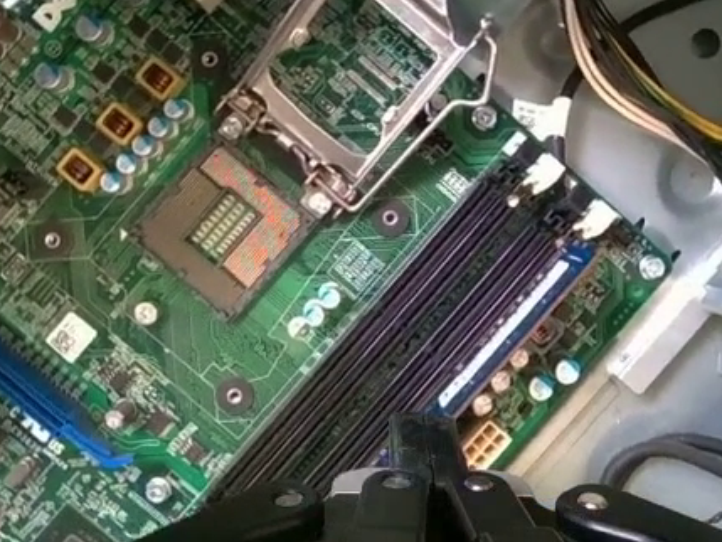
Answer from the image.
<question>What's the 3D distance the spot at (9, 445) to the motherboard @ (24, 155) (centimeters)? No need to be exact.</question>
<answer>9 centimetres</answer>
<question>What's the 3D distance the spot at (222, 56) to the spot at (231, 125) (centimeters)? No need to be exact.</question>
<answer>2 centimetres</answer>
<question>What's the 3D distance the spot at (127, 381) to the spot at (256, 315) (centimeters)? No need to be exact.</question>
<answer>5 centimetres</answer>
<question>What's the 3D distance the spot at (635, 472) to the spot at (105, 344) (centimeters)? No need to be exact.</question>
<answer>18 centimetres</answer>
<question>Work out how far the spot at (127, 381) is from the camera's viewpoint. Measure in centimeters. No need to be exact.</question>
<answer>21 centimetres</answer>
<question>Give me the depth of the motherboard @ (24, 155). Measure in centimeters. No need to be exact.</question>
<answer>21 centimetres</answer>
